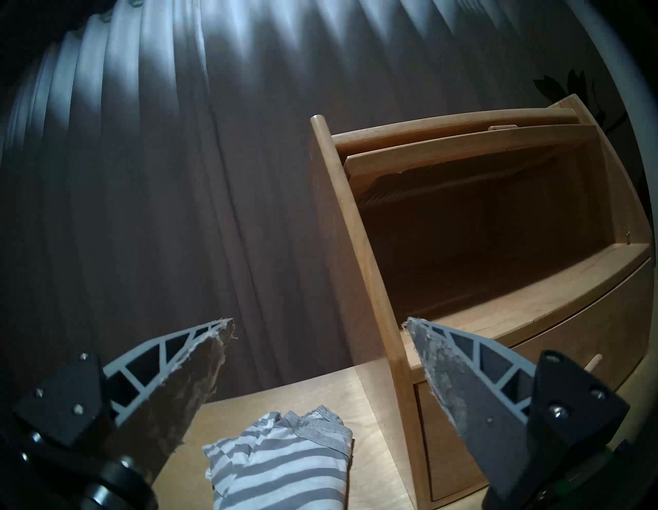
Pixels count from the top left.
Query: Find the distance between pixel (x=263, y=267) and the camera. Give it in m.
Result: 1.054
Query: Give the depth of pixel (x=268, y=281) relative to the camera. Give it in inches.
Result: 41.5
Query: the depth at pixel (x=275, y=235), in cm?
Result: 106.5
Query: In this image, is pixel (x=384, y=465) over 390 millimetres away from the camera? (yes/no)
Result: no
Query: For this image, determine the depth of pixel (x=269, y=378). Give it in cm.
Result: 102.4
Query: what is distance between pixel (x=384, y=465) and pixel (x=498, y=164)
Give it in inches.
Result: 16.3
